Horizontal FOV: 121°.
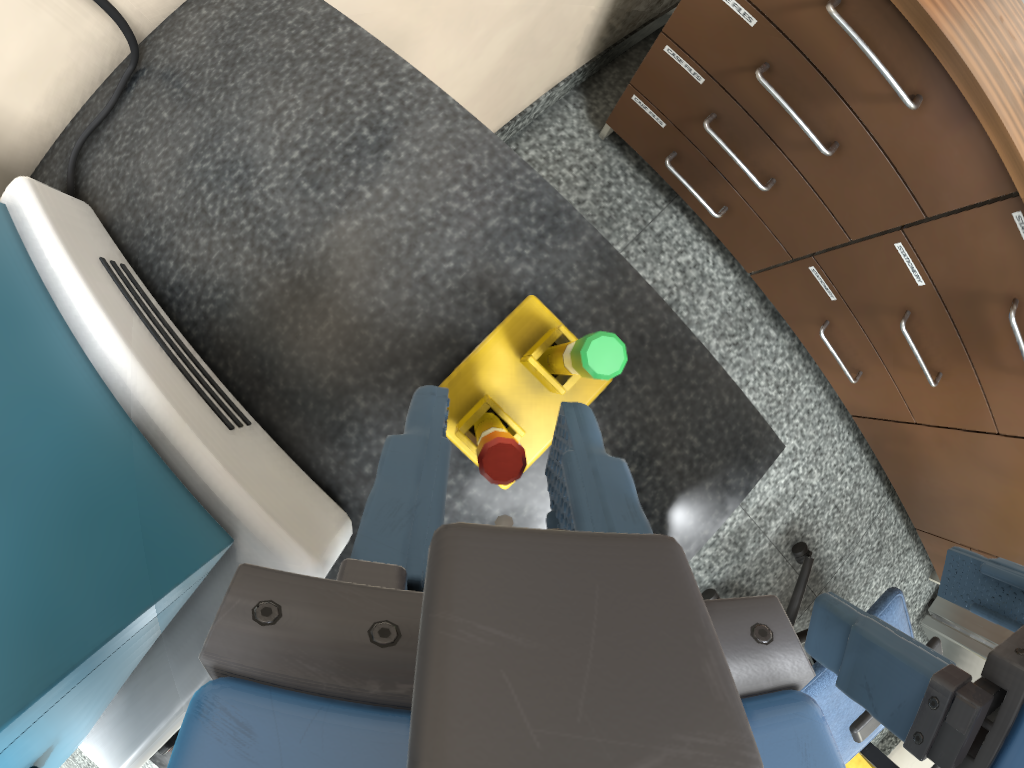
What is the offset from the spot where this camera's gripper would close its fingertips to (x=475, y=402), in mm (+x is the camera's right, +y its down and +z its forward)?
(-14, -6, 76)

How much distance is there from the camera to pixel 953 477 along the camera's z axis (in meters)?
0.830

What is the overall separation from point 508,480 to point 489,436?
0.053 feet

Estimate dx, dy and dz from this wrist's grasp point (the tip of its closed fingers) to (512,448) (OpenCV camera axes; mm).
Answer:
(4, 4, -17)

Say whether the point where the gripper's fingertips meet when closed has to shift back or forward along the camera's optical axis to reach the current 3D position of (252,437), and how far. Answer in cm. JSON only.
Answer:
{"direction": "forward", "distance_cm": 3.9}

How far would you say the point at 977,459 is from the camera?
2.343 ft

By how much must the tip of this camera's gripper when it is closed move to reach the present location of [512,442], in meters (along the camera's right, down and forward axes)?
(0.004, 0.002, -0.016)

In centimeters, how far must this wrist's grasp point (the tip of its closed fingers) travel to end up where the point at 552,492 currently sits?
2.7

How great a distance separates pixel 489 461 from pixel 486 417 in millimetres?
71

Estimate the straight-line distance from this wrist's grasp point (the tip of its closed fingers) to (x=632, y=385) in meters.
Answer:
0.113

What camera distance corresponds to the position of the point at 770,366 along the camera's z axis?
3.849 ft

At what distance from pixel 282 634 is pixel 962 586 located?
293mm

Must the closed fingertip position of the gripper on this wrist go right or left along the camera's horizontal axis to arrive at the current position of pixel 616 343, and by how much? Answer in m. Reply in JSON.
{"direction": "right", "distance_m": 0.035}

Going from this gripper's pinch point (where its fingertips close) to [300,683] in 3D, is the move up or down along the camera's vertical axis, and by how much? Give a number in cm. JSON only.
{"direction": "down", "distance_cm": 2.4}

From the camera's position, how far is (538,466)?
24.4 cm

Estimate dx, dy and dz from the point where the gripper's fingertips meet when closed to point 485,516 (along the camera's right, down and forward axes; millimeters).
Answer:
(-10, 53, 84)

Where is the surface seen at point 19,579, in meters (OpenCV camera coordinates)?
(-0.109, 0.043, 0.061)

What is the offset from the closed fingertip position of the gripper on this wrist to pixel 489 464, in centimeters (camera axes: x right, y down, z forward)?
(-0.3, 0.8, -1.7)

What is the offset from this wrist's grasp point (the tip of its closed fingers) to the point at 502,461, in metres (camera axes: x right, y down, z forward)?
(0.001, 0.007, -0.017)

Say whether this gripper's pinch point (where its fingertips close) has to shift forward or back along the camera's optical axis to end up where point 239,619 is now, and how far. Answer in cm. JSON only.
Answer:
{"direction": "back", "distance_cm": 10.1}
